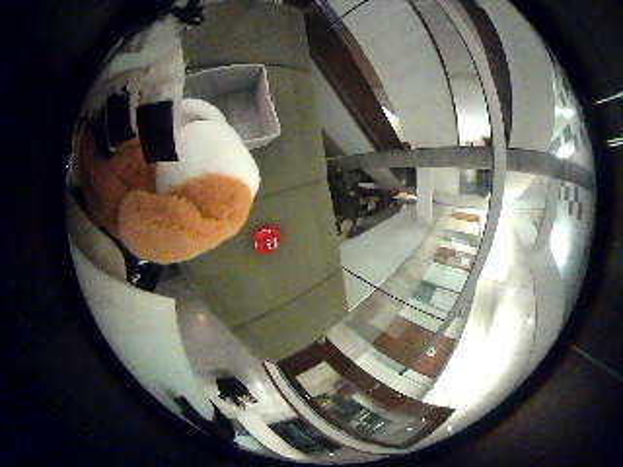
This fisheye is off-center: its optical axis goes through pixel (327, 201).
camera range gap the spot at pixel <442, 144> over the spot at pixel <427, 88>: 3.2ft
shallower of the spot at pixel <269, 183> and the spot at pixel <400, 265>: the spot at pixel <269, 183>
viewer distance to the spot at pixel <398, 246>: 11.6ft
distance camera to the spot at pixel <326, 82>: 12.1ft
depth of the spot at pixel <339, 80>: 13.1ft
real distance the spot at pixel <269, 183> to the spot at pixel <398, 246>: 12.6ft
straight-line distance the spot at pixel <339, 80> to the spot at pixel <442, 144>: 12.5ft
